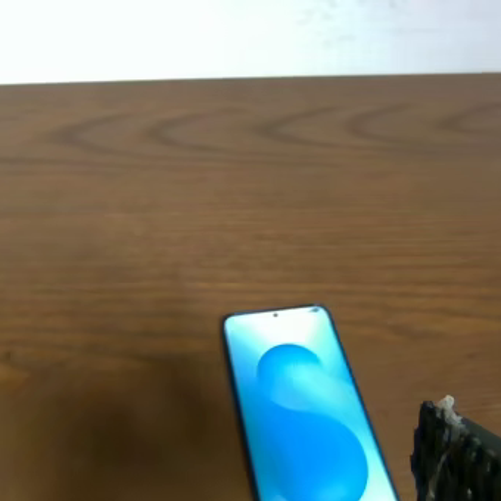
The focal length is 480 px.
If the hand keeps moving straight where it points, how far until the fingertips are level with the phone at x=321, y=481? approx. 109 millimetres
The phone at x=321, y=481, relative to the gripper: left side or right side? right
up or down in the picture so the gripper points at the phone at x=321, y=481 down
